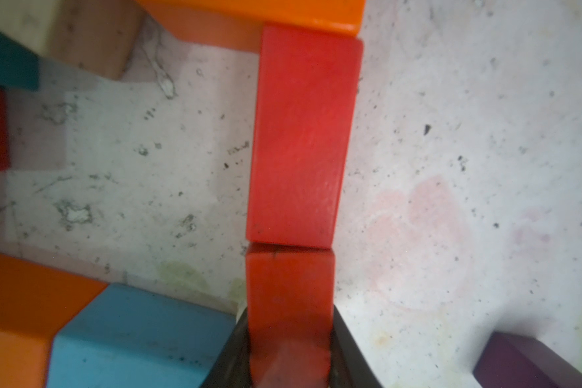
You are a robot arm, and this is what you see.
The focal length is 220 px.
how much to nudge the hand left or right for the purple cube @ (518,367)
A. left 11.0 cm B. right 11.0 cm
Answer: B
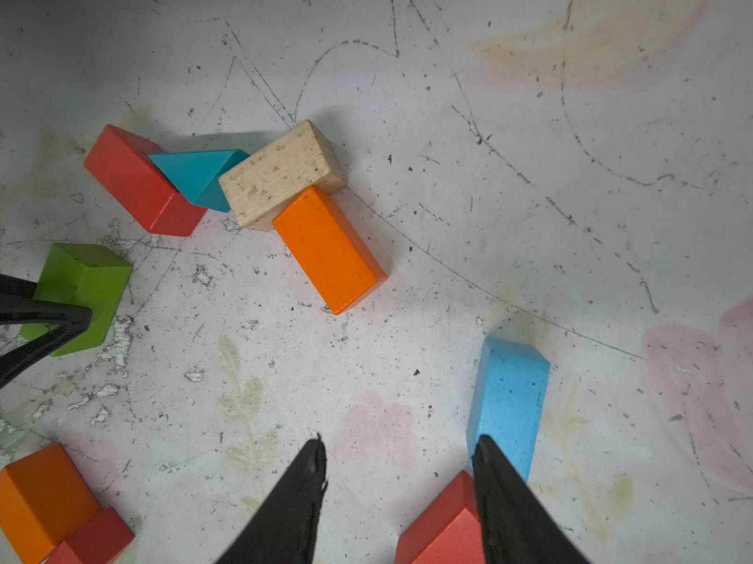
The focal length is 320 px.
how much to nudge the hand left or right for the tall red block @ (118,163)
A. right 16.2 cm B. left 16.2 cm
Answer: B
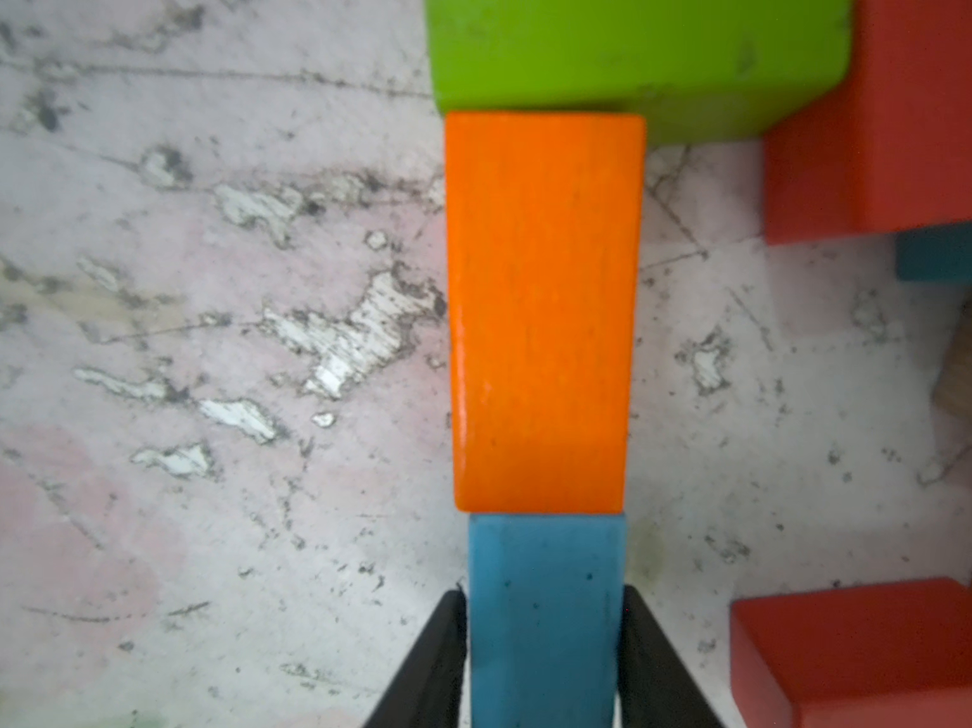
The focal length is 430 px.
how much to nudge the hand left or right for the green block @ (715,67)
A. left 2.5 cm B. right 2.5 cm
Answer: B
